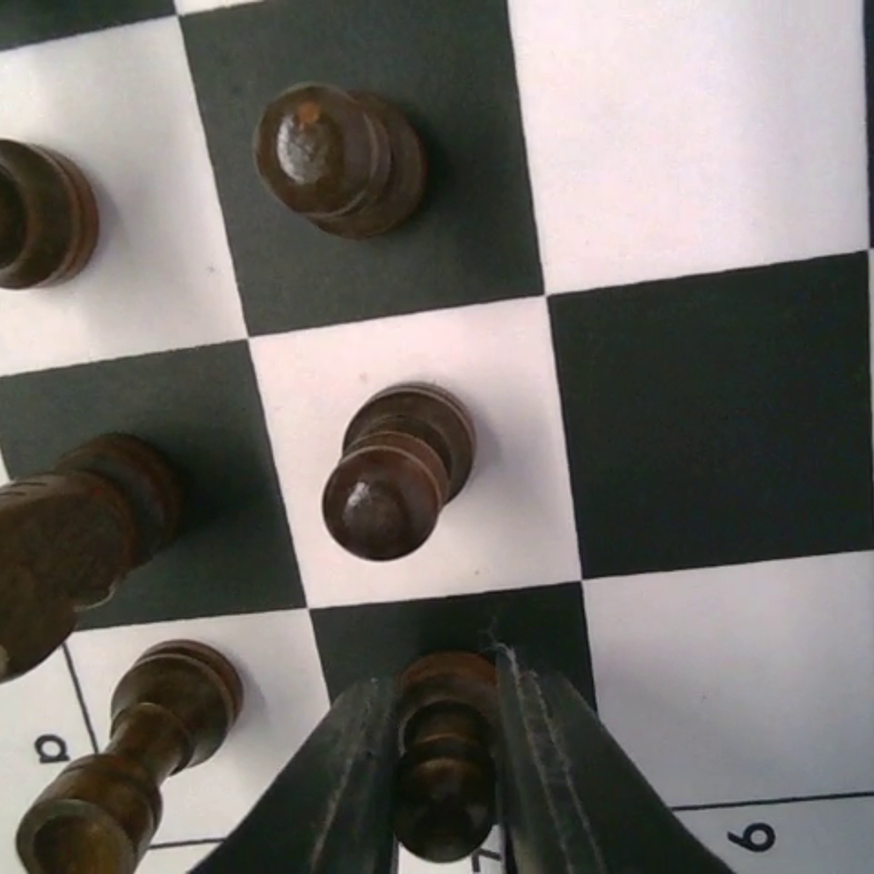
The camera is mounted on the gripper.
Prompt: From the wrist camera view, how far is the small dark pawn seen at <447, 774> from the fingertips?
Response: Close to 1.2 cm.

